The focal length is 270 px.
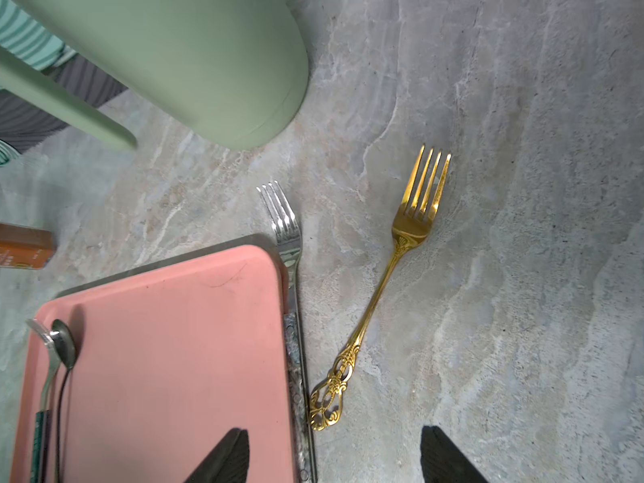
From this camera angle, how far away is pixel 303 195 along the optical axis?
226 mm

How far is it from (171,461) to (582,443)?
327 millimetres

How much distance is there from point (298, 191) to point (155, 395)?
0.240m

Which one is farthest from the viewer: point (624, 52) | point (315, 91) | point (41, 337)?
point (41, 337)

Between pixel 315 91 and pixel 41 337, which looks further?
pixel 41 337

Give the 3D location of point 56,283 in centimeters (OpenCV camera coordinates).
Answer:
(-34.2, 5.1, 35.7)

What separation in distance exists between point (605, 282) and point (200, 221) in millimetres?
308

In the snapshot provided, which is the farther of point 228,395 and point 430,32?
point 228,395

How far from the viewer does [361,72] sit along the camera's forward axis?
211 millimetres

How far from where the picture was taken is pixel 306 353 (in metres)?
0.218

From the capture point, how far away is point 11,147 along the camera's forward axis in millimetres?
417

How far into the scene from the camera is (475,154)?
0.178 meters

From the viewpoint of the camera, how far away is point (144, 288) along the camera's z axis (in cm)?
29.2

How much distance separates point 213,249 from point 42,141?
35.1 centimetres

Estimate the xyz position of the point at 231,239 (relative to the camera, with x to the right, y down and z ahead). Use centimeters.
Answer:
(-8.4, -0.2, 25.3)

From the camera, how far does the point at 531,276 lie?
0.164 m

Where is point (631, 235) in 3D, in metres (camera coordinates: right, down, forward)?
(0.173, -0.003, 0.146)

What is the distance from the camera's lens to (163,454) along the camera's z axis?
0.885 feet

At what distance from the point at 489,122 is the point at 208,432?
326mm

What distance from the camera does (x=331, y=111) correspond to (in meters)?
0.219

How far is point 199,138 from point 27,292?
1.134ft

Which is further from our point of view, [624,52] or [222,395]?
[222,395]

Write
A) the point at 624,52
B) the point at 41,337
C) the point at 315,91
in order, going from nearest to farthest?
the point at 624,52 < the point at 315,91 < the point at 41,337
